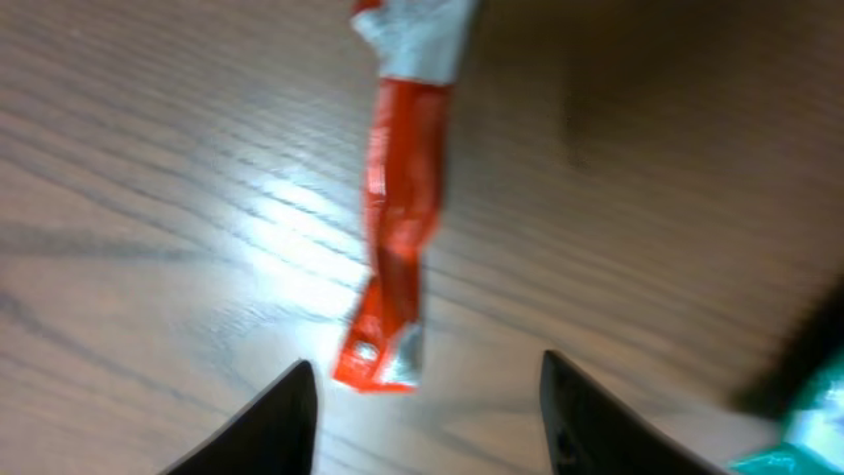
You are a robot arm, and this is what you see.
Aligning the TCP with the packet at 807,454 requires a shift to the right.
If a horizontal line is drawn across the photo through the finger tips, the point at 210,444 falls below it.
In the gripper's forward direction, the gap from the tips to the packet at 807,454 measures 3.4 cm.
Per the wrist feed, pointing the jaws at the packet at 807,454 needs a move down.
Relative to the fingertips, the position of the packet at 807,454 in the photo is lower.
